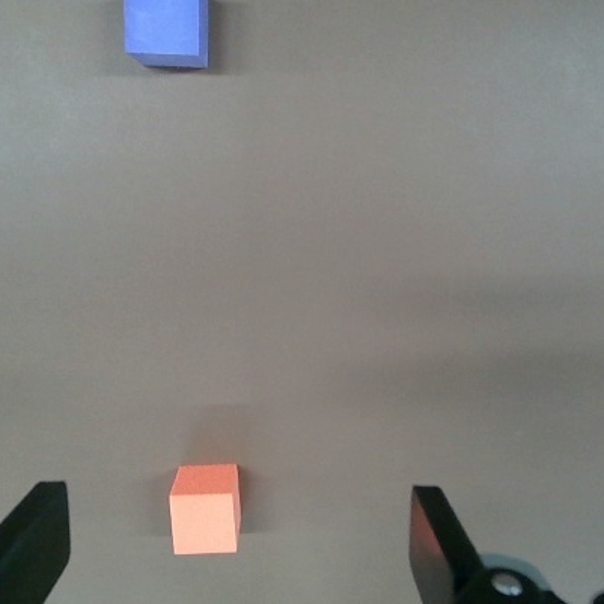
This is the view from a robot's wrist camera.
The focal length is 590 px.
[request] Robot, how far forward along the tool axis is the blue block near (164, 5) from your fingertips? Roughly is fine.
[reply] Approximately 32 centimetres.
[request] By how much should the gripper move forward to bring its tips level with the orange block near (205, 494)? Roughly is fine.
[reply] 37 centimetres more.
[request] How much left-right adjustment before the fingers are lined up with the orange block near (205, 494)? Roughly is fine.
[reply] My estimate is 6 centimetres to the left.
[request] What lateral offset separates the blue block near (164, 5) from the gripper's fingertips? Roughly is fine.
[reply] Around 8 centimetres to the left.
